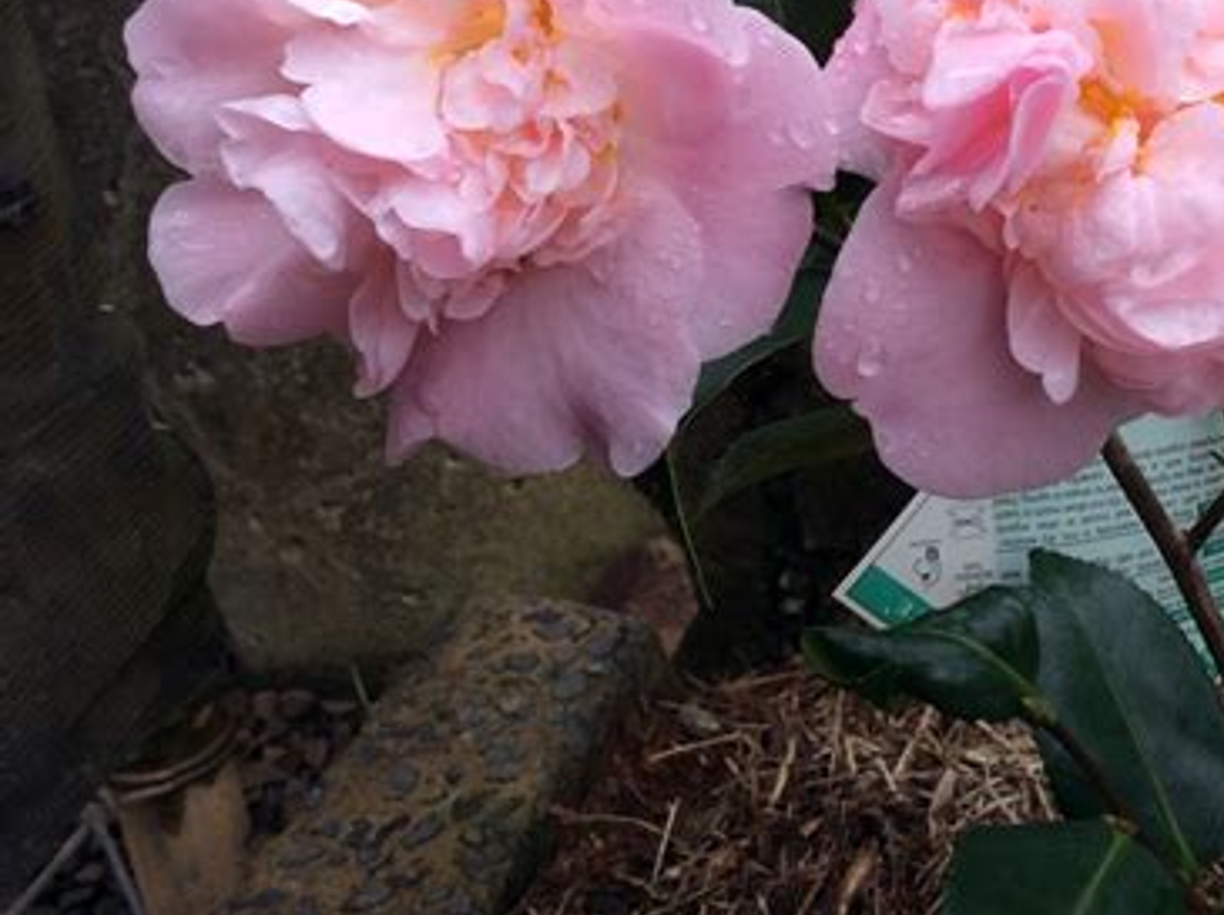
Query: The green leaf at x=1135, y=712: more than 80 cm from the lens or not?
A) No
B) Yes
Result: A)
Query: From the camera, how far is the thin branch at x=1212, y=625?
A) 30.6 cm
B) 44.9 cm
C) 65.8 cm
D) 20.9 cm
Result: B)
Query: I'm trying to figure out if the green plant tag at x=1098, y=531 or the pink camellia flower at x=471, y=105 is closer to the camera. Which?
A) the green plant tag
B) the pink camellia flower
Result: B)
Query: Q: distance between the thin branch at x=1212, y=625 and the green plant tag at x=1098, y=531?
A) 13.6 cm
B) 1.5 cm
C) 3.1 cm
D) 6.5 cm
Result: A)
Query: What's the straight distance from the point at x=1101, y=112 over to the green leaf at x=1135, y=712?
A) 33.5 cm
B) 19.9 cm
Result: B)
